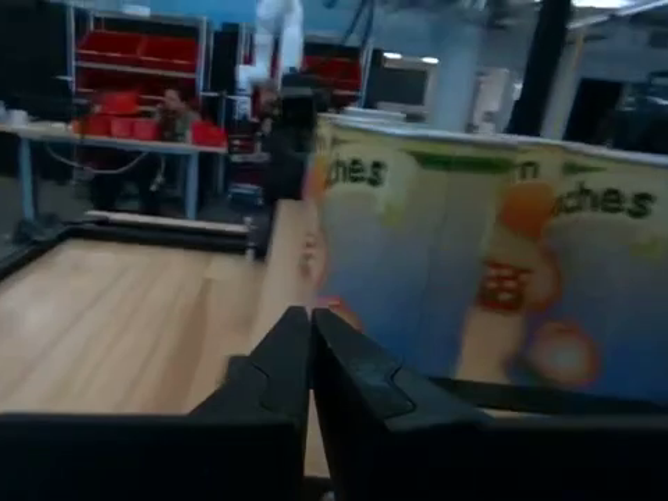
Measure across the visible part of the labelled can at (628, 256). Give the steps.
Real size ≈ 8.6 cm
Endpoints: (609, 395), (642, 155)
Size in pixels = √((642 - 609)² + (395 - 155)²) = 242 px
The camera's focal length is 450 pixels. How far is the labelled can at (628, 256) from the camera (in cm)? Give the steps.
Depth = focal length · real size / size in pixels = 450 · 8.6 / 242 = 16.0 cm
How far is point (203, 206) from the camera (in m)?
3.631
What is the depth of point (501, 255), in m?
0.251
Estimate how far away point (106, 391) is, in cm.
38.9
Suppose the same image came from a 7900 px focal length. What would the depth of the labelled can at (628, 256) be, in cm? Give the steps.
Depth = focal length · real size / size in pixels = 7900 · 8.6 / 242 = 280.7 cm
